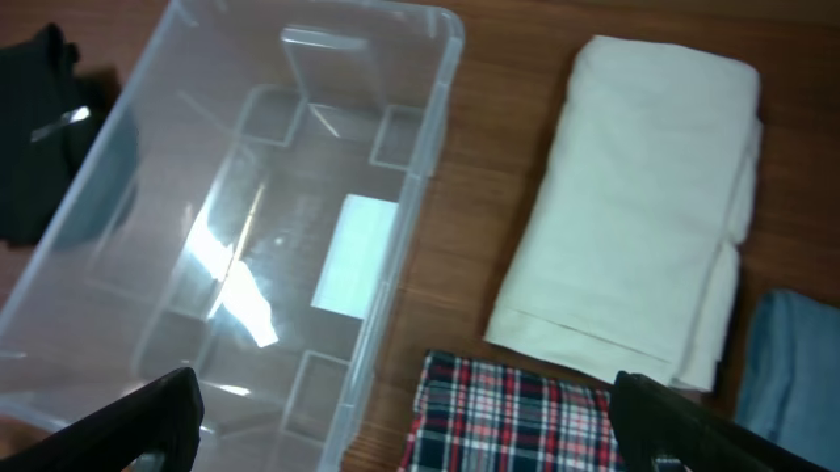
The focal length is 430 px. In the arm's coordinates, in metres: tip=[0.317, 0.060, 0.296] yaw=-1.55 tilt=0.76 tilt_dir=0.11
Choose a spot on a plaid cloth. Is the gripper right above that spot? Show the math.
Plaid cloth: pixel (505, 420)
Where the gripper would land: (444, 381)
Error right in the image ≈ 0.047 m
Error up in the image ≈ -0.028 m
Image right, in the arm's axes = (cos(yaw), sin(yaw)) = (cos(-1.55), sin(-1.55)) = (0.021, -1.000)
Image up, in the arm's axes = (-sin(yaw), cos(yaw)) = (1.000, 0.021)
Move = error right · image right + error up · image up = 0.047 · (0.021, -1.000) + (-0.028) · (1.000, 0.021) = (-0.027, -0.048) m
Goal = tip + move = (0.317, 0.060) + (-0.027, -0.048) = (0.290, 0.012) m
Distance to move = √((-0.027)² + (-0.048)²) = 0.055 m
Lined up (within 0.02 m)? 0.055 ≥ 0.02, so no
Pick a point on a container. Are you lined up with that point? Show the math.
Container: pixel (217, 262)
Where the gripper would land: (444, 381)
Error right in the image ≈ -0.236 m
Error up in the image ≈ 0.116 m
Image right, in the arm's axes = (cos(yaw), sin(yaw)) = (cos(-1.55), sin(-1.55)) = (0.021, -1.000)
Image up, in the arm's axes = (-sin(yaw), cos(yaw)) = (1.000, 0.021)
Move = error right · image right + error up · image up = -0.236 · (0.021, -1.000) + 0.116 · (1.000, 0.021) = (0.111, 0.238) m
Goal = tip + move = (0.317, 0.060) + (0.111, 0.238) = (0.428, 0.298) m
Distance to move = √(0.111² + 0.238²) = 0.263 m
Lined up (within 0.02 m)? 0.263 ≥ 0.02, so no
